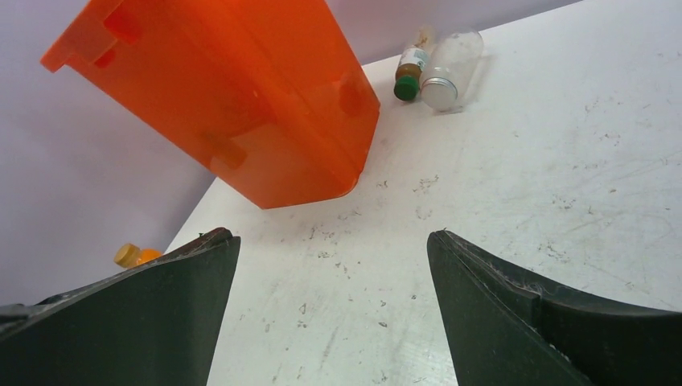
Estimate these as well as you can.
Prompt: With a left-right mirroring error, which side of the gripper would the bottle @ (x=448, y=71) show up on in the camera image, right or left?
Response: left

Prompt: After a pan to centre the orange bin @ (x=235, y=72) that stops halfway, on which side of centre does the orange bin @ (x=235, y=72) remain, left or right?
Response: left

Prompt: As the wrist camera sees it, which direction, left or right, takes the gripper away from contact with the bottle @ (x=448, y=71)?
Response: left

